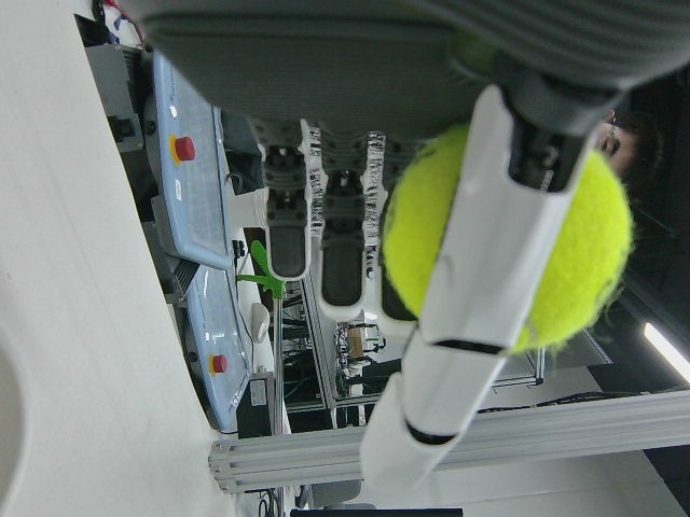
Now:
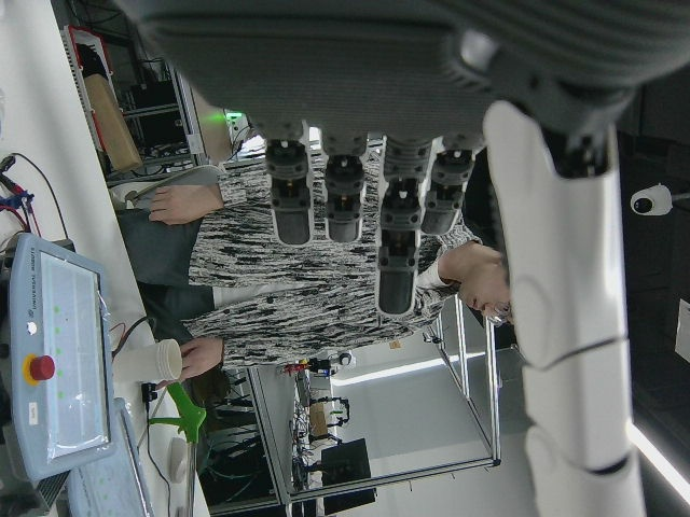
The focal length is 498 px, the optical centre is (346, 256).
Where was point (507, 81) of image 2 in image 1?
on the gripper
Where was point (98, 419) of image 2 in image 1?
[218, 230]
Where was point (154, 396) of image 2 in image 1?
[242, 253]
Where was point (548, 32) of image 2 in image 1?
on the gripper
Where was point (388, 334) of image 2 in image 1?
hidden
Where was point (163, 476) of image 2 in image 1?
[247, 331]
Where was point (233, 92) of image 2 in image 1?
on the gripper
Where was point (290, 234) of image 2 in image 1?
moved
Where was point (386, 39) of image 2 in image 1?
on the gripper
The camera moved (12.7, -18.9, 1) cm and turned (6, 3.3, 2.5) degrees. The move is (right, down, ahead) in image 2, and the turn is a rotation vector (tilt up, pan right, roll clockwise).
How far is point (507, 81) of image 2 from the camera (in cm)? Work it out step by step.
In image 1: it moves with the camera, so can't triangulate
Estimated depth ≈ 7.2 cm
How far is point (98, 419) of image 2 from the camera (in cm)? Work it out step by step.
In image 1: (218, 230)
Lens distortion: small
Corrected for the turn = (218, 230) rotated by (-6, -3.3, -2.5) degrees = (187, 289)
Parallax in y = 289 − 419 = -130 px
Pixels from centre = 289 − 256 = 33 px
Depth = (focal length × move down − pixels from centre × move ahead) / parallax = (498 × (-18.9) − 33 × 1) / (-130) = (-9412.2 − 33) / (-130) = -9445.2 / (-130) = 72.7 cm
